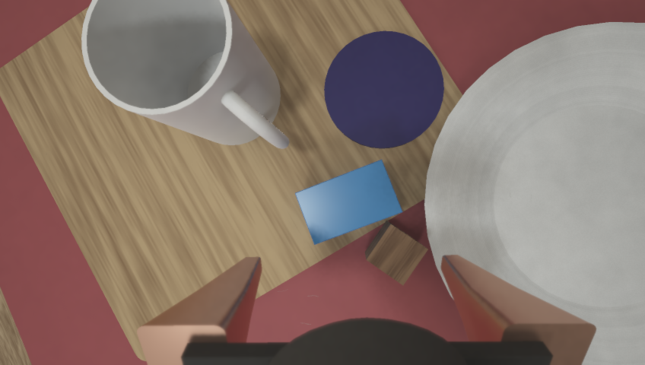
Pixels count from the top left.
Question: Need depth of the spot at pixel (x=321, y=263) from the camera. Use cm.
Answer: The camera is 27.1 centimetres from the spot at pixel (x=321, y=263).

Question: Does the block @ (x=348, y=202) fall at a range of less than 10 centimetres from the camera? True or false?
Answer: false

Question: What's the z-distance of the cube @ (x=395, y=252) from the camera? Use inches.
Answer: The cube @ (x=395, y=252) sits about 9.1 inches away.

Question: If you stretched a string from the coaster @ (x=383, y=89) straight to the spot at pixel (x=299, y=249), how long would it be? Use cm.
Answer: Approximately 15.0 centimetres.

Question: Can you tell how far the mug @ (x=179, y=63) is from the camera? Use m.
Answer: Somewhere near 0.259 metres.

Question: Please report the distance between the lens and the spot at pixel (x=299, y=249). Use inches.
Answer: It's roughly 10.7 inches from the lens.

